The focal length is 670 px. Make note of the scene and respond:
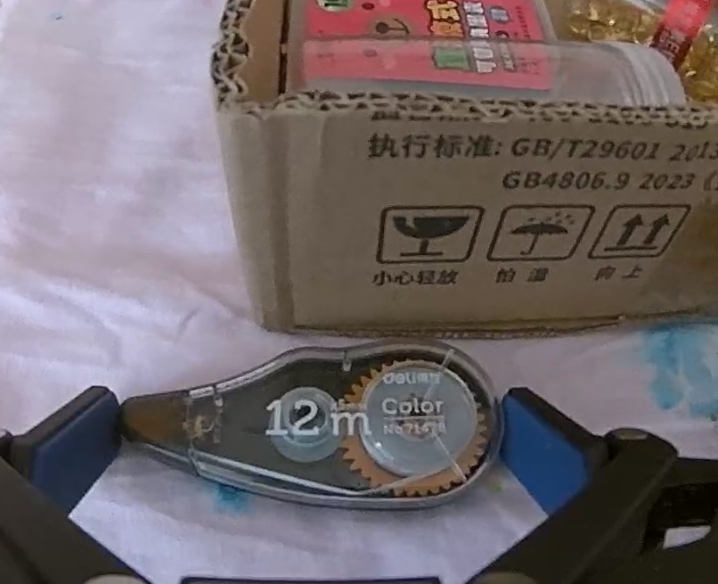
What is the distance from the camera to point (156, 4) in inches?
9.27

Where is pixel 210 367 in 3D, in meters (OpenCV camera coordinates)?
(-0.036, 0.019, 0.158)

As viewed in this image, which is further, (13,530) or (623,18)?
(623,18)

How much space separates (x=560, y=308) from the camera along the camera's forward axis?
0.518 feet

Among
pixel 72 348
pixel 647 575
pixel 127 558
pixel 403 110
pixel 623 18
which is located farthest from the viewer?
pixel 623 18

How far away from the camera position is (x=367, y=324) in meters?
0.16

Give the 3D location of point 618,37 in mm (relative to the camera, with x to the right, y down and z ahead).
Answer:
(84, -79, 187)

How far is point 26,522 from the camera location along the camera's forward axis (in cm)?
6.9

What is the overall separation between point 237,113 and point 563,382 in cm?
10.7

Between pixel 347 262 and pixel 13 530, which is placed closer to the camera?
pixel 13 530

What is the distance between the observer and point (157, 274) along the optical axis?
6.68 inches

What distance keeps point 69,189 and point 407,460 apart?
4.91 inches

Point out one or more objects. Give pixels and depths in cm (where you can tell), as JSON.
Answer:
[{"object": "red pack", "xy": [416, 25], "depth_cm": 19.1}, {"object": "cardboard box", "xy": [585, 221], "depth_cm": 13.0}, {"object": "clear correction tape dispenser", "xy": [327, 426]}]

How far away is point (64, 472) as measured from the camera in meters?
0.11

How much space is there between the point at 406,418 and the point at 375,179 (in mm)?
52

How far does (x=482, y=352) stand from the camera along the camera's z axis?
163 millimetres

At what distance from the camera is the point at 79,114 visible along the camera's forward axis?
0.653 feet

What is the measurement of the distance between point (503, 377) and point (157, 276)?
9.3 cm
